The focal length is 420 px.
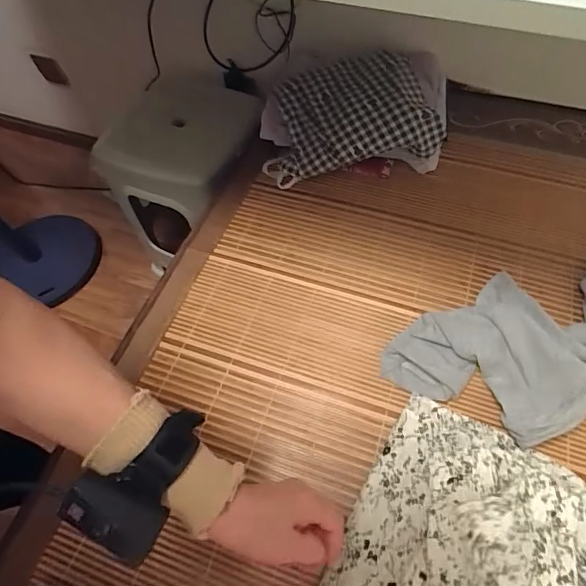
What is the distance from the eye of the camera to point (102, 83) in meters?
1.097

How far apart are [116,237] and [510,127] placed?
107.0cm

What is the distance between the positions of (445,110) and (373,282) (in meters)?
0.386

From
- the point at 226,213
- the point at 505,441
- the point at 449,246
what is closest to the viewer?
the point at 505,441

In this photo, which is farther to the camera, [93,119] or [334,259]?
[93,119]

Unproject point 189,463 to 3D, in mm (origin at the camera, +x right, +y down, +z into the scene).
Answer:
(-79, 133, 382)

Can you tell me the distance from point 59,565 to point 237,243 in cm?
42.1

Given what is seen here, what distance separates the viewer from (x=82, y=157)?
1.413 metres

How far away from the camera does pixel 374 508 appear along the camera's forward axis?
0.487 m

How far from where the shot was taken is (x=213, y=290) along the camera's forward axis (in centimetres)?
64.9

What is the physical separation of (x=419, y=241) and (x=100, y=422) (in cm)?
47.9

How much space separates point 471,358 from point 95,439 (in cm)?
40.0

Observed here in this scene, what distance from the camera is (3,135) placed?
1490mm

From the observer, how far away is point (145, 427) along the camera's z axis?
1.219ft

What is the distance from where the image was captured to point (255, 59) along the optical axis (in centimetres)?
84.5

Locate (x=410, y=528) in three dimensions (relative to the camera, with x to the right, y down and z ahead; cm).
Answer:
(12.9, 24.4, 47.5)

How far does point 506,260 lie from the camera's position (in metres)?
0.602

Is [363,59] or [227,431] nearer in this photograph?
[227,431]

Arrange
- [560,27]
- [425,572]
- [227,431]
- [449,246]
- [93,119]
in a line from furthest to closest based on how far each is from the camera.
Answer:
1. [93,119]
2. [449,246]
3. [227,431]
4. [425,572]
5. [560,27]

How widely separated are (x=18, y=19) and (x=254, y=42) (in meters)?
0.595

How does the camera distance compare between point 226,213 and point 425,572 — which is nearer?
point 425,572

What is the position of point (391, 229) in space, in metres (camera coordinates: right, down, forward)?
(0.162, -0.105, 0.656)

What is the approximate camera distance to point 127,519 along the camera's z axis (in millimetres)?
344
